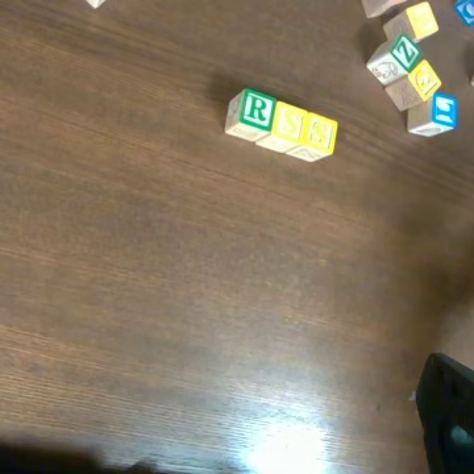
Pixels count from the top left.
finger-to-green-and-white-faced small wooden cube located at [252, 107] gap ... 29 cm
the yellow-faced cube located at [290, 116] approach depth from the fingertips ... 30 cm
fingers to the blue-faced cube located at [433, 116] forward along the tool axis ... 35 cm
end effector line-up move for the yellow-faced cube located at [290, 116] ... right by 9 cm and up by 1 cm
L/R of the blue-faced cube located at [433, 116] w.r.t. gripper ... right
